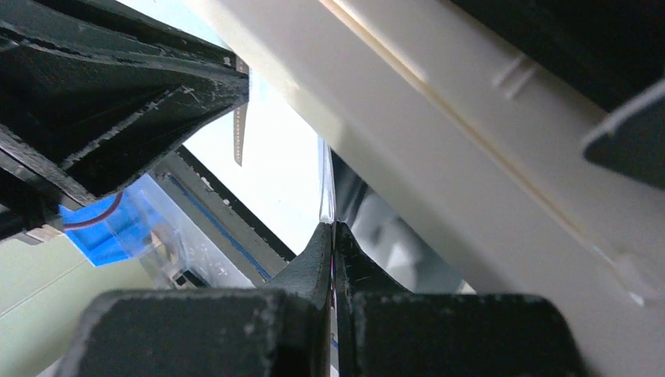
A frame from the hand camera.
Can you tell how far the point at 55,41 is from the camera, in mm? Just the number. 90
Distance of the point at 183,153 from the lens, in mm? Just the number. 295
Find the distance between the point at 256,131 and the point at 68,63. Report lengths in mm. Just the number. 91
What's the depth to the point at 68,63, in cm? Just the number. 9.8
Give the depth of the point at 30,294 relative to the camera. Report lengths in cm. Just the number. 135.2
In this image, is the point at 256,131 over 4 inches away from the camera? Yes
